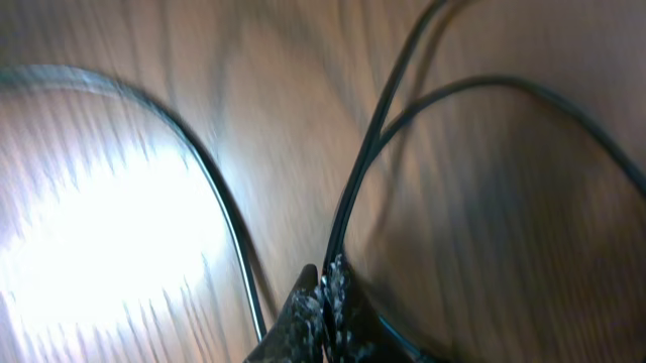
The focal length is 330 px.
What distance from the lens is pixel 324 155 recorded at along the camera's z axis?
0.146m

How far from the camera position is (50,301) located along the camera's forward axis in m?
0.149

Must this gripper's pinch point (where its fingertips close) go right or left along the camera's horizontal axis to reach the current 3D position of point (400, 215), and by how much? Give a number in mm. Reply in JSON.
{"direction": "right", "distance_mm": 36}

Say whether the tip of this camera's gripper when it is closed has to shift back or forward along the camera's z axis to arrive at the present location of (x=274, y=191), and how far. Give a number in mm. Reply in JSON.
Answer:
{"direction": "forward", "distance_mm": 52}

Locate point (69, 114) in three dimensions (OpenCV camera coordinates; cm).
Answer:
(-11.4, -3.0, 14.8)

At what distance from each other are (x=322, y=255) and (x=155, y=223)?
7.7cm

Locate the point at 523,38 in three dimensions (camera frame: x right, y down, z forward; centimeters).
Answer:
(9.0, -6.2, 14.3)

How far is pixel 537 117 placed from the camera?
143mm

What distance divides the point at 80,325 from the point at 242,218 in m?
0.090

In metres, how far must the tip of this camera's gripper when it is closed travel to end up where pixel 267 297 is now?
0.060

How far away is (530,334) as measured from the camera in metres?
0.145

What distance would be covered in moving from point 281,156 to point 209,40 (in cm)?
6.2

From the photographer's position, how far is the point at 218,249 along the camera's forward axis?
5.79 inches

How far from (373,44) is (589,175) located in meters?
0.112

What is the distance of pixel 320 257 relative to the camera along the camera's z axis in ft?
0.481

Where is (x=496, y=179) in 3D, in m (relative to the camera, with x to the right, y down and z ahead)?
(0.078, 0.000, 0.144)

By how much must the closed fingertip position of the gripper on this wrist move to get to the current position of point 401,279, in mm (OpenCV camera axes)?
(36, 10, 51)

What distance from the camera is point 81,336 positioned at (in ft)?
0.488

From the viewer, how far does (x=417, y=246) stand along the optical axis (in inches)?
5.72

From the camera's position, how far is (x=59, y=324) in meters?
0.149

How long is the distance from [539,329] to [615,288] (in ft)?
0.123

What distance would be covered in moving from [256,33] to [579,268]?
0.178 meters
